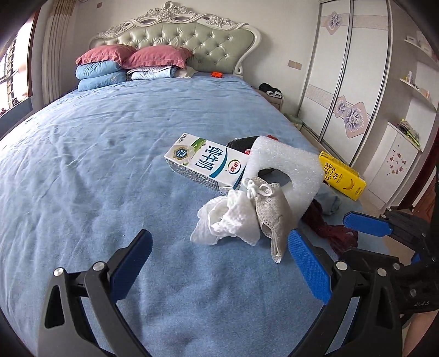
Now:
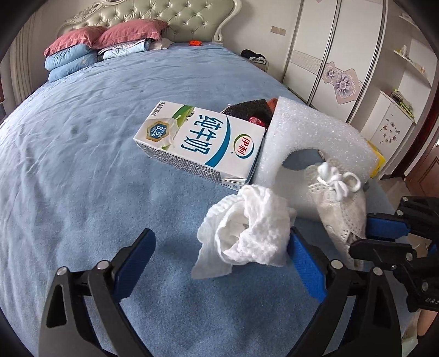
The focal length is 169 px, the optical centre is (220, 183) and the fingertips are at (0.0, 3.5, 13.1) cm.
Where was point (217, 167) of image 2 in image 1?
[216, 178]
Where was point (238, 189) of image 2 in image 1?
[227, 193]
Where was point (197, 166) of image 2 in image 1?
[204, 177]
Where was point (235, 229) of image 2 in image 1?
[220, 213]
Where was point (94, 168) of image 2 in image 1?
[130, 172]
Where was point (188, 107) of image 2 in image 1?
[202, 139]
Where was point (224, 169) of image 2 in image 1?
[220, 180]
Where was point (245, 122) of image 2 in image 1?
[237, 152]
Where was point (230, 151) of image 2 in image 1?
[225, 169]
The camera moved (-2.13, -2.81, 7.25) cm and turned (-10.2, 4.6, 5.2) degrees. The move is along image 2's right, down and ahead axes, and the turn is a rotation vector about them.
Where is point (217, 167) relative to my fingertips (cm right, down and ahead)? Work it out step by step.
Same point in image 1: (216, 178)
Lens distortion: small
With the camera's turn undone = (216, 178) rotated by (10.2, -4.6, -5.2) degrees = (200, 148)
Disparity in y = 148 - 167 = -19 px
Pixels from centre = 148 - 183 = -35 px
Depth = (focal length × move down - pixels from centre × move ahead) / disparity = (169 × (-2.81) - (-35) × 7.25) / (-19) = (-474.89 - (-253.75)) / (-19) = -221.14 / (-19) = 11.6 cm
Right of the camera = (x - centre x) × depth / focal length = (217 - 220) × 11.6 / 169 = -0.2 cm
Down from the camera = (y - centre y) × depth / focal length = (167 - 183) × 11.6 / 169 = -1.1 cm
Offset = (right, down, depth) - fingertips = (-0.2, -1.1, 11.6) - (0.0, 3.5, 13.1) = (-0.2, -4.6, -1.5) cm
Between the fingers? no
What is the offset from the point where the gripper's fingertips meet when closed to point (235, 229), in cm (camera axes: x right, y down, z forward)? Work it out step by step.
Same point in image 1: (220, 213)
Lens distortion: small
With the camera's turn undone = (220, 213) rotated by (10.2, -4.6, -5.2) degrees = (208, 183)
Disparity in y = 183 - 229 = -46 px
Pixels from centre = 183 - 183 = 0 px
Depth = (focal length × move down - pixels from centre × move ahead) / disparity = (169 × (-2.81) - 0 × 7.25) / (-46) = (-474.89 - 0) / (-46) = -474.89 / (-46) = 10.3 cm
Right of the camera = (x - centre x) × depth / focal length = (235 - 220) × 10.3 / 169 = 0.9 cm
Down from the camera = (y - centre y) × depth / focal length = (229 - 183) × 10.3 / 169 = 2.8 cm
Offset = (right, down, depth) - fingertips = (0.9, 2.8, 10.3) - (0.0, 3.5, 13.1) = (0.9, -0.7, -2.8) cm
Between the fingers? maybe
